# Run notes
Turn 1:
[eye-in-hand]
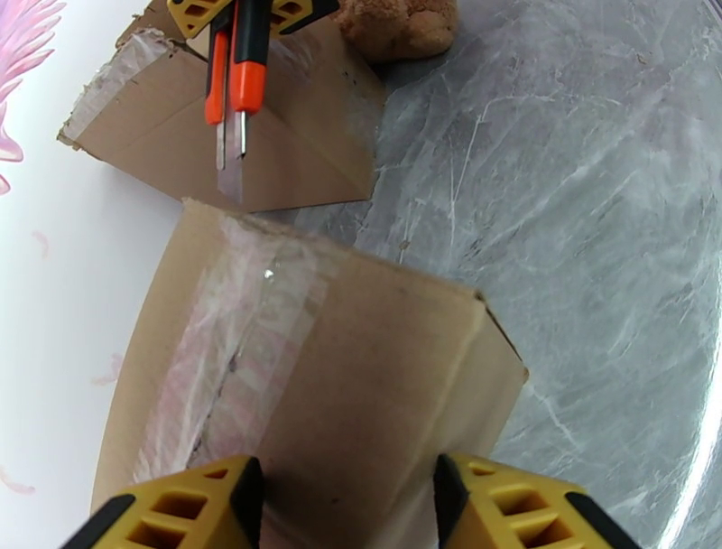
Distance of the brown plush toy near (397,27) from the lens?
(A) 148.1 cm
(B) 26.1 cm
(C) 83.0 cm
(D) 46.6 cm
B
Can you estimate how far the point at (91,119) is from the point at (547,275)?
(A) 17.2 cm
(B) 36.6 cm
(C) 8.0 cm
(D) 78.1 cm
B
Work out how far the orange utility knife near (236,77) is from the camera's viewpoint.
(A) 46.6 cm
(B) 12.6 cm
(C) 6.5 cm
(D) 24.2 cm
B
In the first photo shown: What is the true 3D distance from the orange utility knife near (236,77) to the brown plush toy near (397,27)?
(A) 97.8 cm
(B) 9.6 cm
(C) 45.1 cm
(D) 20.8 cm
D
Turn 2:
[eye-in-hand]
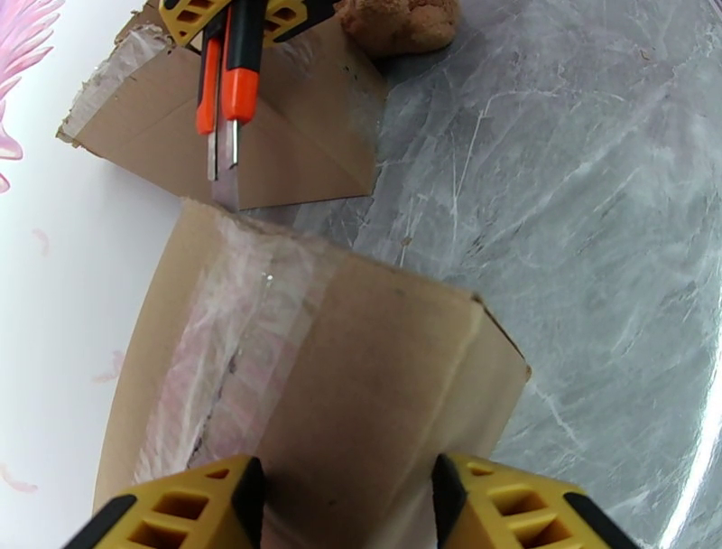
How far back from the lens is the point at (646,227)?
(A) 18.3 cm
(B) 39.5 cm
A
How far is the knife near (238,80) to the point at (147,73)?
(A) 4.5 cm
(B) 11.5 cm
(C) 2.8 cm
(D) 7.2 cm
B
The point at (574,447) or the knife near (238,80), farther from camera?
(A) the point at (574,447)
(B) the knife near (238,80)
A
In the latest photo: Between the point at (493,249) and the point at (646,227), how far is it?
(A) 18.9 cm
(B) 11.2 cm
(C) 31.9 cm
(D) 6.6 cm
B
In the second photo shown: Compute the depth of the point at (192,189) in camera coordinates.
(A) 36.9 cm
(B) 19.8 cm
A
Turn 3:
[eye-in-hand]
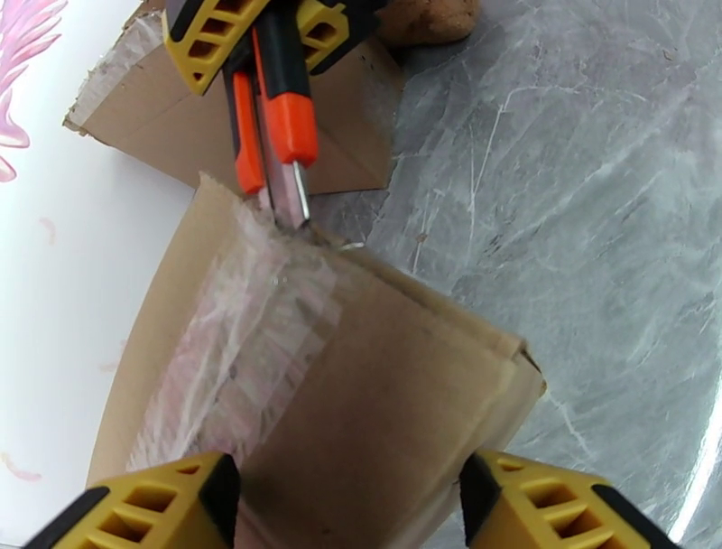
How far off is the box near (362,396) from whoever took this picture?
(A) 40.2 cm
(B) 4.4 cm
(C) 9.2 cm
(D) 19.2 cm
C
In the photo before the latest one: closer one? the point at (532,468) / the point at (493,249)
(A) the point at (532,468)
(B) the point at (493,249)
A
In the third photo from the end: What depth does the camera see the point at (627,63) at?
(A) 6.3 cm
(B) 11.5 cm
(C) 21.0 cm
C
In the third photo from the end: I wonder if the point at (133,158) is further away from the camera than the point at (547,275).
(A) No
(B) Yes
B
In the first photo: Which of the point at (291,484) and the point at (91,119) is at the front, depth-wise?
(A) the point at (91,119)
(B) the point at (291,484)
B
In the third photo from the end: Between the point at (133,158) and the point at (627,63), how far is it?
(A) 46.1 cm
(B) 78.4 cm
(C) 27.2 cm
A
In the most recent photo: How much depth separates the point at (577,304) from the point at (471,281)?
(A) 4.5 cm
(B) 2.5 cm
A
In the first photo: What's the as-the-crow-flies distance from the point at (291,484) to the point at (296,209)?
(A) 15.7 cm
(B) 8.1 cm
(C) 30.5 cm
C
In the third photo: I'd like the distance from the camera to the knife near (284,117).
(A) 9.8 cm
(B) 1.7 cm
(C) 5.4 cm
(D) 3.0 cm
A
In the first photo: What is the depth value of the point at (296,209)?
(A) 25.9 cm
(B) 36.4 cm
B
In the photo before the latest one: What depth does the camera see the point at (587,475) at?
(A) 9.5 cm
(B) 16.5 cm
B
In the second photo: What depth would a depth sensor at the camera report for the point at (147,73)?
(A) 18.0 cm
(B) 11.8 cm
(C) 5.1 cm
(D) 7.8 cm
A
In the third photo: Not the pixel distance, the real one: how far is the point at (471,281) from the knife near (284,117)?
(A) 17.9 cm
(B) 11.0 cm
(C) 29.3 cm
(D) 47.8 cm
A
